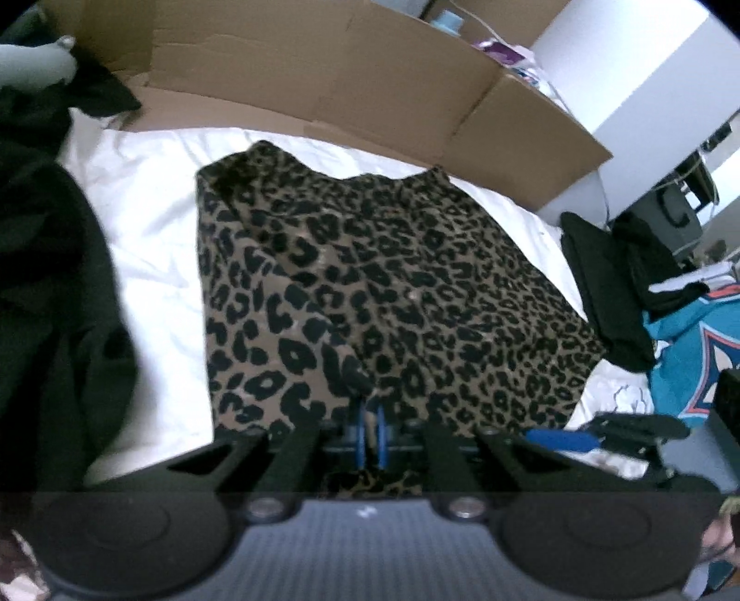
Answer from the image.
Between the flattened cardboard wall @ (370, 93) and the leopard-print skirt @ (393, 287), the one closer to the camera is the leopard-print skirt.
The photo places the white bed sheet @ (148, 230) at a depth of 26.2 centimeters.
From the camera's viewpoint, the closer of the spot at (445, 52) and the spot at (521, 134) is the spot at (445, 52).
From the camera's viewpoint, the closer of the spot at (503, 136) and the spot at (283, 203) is the spot at (283, 203).
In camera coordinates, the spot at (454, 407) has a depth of 30.0 centimeters.
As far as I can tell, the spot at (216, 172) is 29.4 centimeters from the camera.
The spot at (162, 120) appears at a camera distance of 33.3 centimeters.
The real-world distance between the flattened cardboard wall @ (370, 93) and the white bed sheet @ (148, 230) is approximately 31.3 centimeters.
